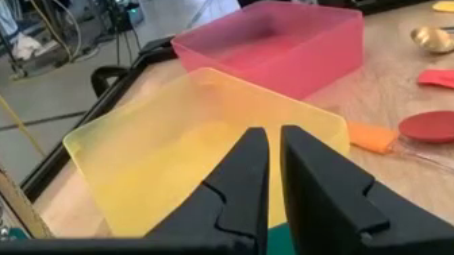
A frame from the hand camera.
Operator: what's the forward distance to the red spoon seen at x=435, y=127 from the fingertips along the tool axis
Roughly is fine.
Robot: about 25 cm
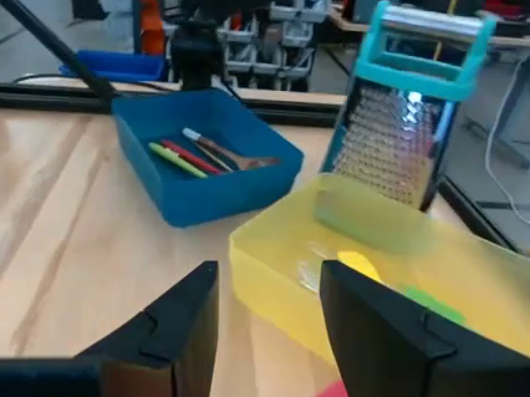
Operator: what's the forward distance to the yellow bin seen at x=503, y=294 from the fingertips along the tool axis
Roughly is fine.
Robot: about 23 cm
